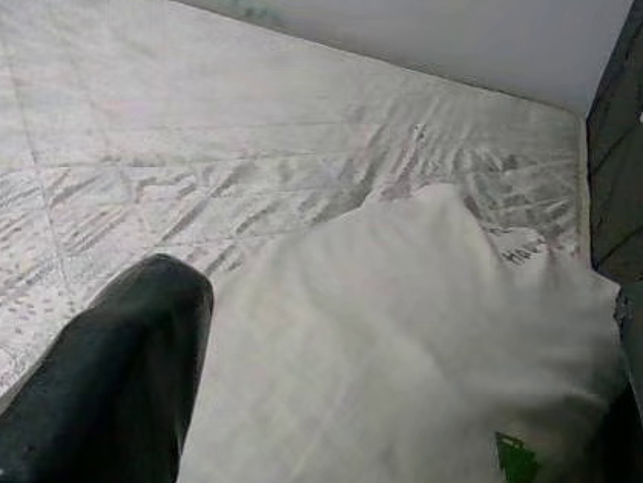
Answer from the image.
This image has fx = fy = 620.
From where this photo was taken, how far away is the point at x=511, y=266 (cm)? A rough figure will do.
53 cm
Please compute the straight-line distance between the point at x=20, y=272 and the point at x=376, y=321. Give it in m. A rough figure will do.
0.42 m
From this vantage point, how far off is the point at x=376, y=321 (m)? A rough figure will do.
0.43 m
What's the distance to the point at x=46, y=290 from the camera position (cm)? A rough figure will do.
65 cm
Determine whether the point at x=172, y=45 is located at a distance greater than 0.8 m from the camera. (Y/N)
Y
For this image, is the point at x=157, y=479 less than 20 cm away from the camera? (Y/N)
Y
